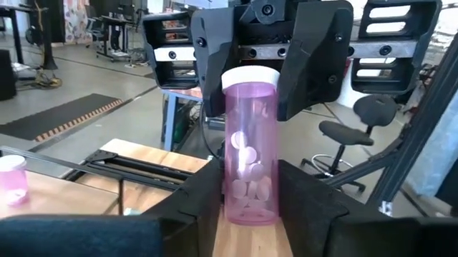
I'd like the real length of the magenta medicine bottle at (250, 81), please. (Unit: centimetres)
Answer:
6.6 centimetres
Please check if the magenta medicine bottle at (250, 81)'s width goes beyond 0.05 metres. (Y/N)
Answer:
N
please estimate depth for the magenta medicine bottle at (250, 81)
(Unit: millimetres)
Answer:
98 millimetres
